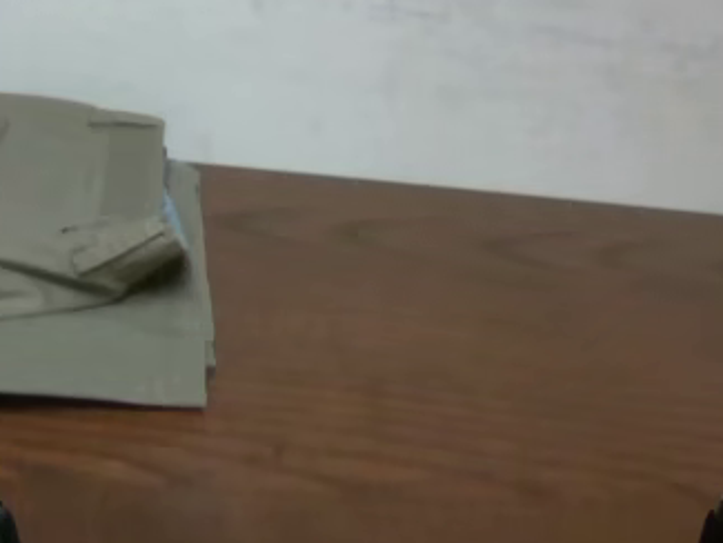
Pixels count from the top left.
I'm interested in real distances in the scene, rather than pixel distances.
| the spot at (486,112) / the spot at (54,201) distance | 342 millimeters |
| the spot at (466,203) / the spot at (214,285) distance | 250 millimeters |
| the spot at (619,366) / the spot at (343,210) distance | 237 millimeters |
